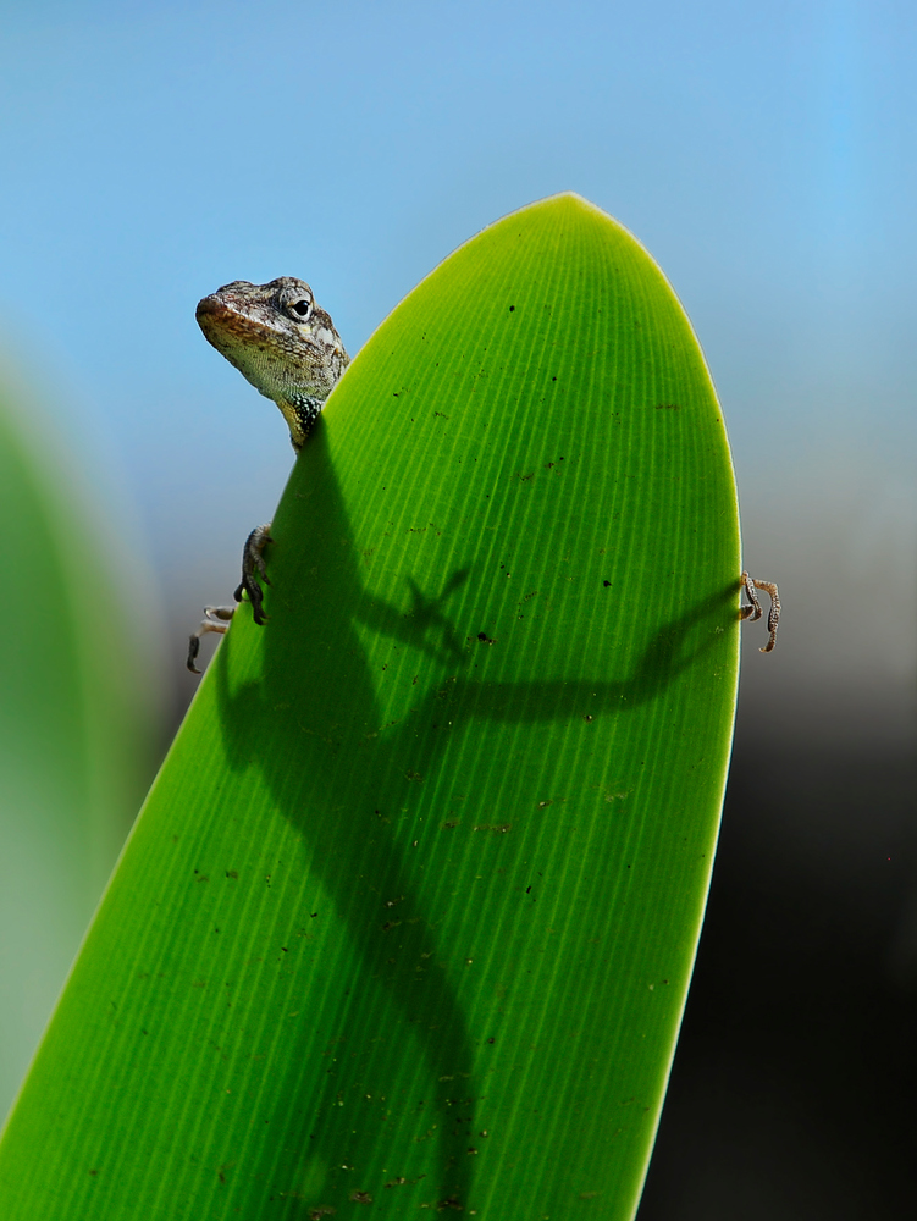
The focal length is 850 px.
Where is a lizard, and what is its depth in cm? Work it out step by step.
Pixel: (299, 388)
Edges: (197, 315), (768, 652)
Apparent size = sqrt((768 - 197)^2 + (652 - 315)^2) = 663 px
Physical size ≈ 5.5 cm
Distance from the camera = focal length * physical size / apparent size = 850 * 5.5 / 663 = 7.1 cm
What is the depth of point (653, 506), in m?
0.04
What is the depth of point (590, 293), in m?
0.04
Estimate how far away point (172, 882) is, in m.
0.04
